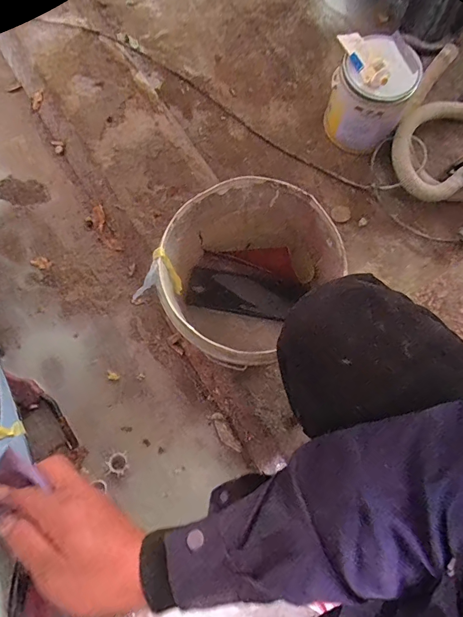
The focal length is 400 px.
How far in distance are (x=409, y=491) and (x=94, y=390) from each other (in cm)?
64.6

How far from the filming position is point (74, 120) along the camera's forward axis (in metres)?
0.923

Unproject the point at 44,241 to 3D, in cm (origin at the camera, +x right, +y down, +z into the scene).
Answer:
(-41.3, -14.9, 88.6)

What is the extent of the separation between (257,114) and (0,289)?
2.335 ft

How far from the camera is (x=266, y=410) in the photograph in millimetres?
742

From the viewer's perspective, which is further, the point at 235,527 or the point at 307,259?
the point at 307,259

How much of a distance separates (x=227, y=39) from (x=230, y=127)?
27.2 centimetres

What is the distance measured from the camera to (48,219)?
2.964 ft

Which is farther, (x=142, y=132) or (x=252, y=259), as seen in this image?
(x=142, y=132)

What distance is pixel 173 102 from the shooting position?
3.172ft

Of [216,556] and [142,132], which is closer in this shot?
[216,556]

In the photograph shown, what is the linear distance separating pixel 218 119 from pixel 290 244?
44.7 cm

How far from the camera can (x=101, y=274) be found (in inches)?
33.73

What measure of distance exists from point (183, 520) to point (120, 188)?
680 millimetres

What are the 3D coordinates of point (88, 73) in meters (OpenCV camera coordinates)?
(-0.336, -0.551, 0.942)

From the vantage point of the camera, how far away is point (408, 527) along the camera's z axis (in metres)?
0.283

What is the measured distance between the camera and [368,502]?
299mm

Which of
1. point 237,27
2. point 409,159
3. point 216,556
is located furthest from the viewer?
point 237,27

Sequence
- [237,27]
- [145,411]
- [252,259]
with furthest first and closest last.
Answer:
[237,27], [145,411], [252,259]

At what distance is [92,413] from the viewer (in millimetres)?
783

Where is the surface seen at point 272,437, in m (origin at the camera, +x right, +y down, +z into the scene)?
(0.075, 0.237, 0.738)

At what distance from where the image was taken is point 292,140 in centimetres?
96.4

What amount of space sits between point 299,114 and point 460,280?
53.4 centimetres
